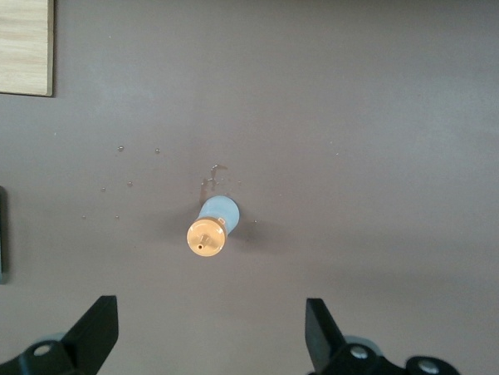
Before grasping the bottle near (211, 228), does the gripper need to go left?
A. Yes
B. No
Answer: A
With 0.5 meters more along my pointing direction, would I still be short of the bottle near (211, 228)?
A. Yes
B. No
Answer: B
